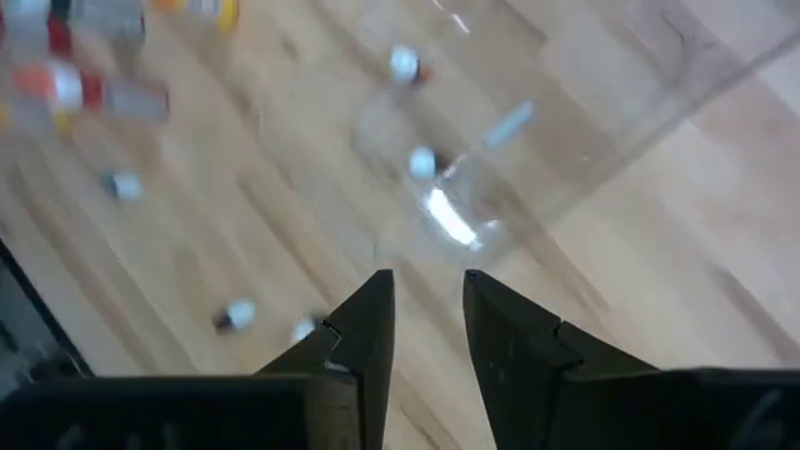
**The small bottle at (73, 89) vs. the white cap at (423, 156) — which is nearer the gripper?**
The closer one is the white cap.

